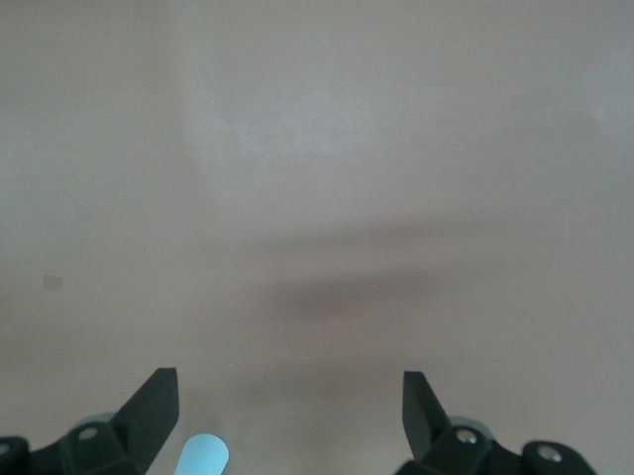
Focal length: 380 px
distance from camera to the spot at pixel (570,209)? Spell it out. Twenty-two inches.
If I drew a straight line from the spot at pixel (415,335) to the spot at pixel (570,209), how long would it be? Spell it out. Twelve inches.
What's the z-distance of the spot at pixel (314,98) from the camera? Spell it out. Twenty-one inches.
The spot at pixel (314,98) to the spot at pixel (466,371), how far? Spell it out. Nineteen inches.
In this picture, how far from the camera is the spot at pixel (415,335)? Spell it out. Twenty-three inches.
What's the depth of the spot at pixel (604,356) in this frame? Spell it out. Twenty-three inches.
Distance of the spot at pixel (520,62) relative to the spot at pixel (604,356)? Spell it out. Eighteen inches.
